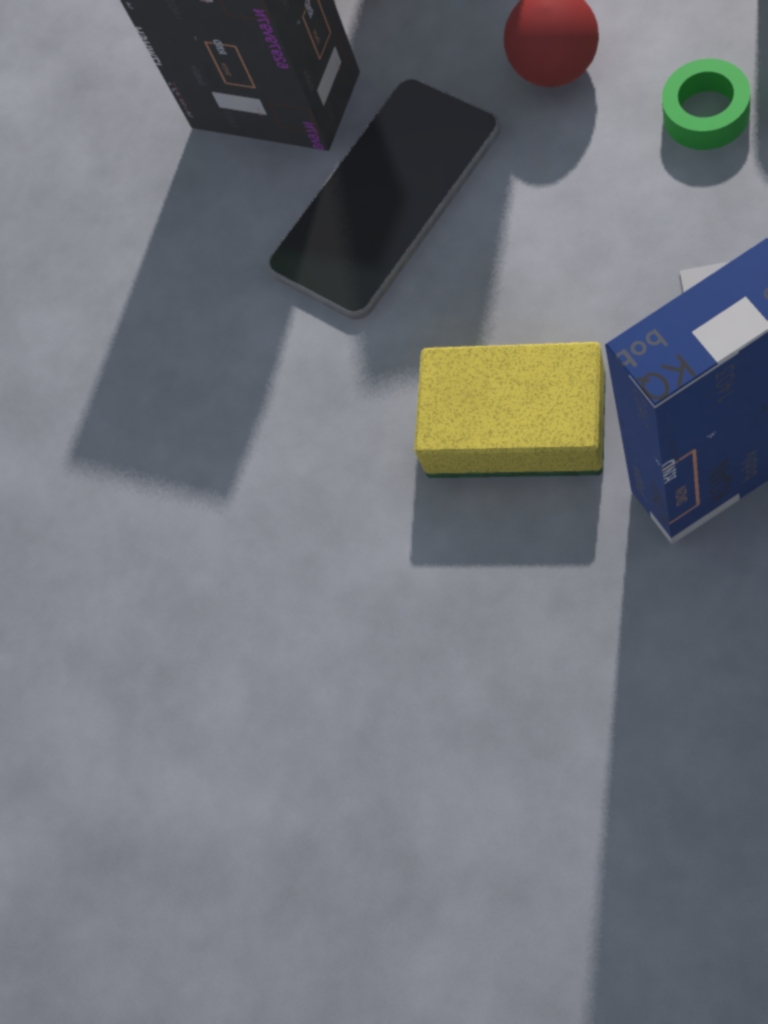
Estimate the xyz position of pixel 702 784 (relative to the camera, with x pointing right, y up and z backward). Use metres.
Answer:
(0.159, -0.136, -0.753)

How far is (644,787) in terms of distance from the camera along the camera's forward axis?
759 millimetres

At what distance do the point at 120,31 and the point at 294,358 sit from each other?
29.0 cm

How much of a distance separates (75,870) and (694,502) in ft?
1.245

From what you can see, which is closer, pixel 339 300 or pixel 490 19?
pixel 339 300

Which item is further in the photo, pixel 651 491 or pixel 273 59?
pixel 273 59

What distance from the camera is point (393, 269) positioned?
2.925 ft

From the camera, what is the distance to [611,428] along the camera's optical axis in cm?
83.3

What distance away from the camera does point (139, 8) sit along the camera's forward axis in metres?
0.861

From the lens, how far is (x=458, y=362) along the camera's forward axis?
32.58 inches

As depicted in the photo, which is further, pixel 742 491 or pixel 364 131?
pixel 364 131

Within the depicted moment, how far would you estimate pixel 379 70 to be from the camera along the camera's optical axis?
3.139ft

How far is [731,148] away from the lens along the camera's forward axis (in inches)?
34.69

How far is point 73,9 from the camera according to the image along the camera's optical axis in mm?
1032

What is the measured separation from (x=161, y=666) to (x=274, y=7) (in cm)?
36.8

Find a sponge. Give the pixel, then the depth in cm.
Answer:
[511,411], 81.0 cm

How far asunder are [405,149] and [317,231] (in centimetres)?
7.4

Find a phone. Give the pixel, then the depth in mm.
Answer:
(384, 198), 911 mm

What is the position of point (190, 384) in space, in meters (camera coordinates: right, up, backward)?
(-0.116, 0.076, -0.903)
